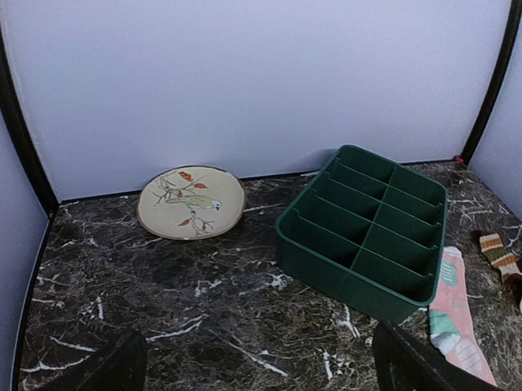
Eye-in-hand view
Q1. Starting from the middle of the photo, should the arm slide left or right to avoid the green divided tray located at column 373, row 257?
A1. Left

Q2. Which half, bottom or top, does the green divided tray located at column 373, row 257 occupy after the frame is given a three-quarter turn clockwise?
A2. Top

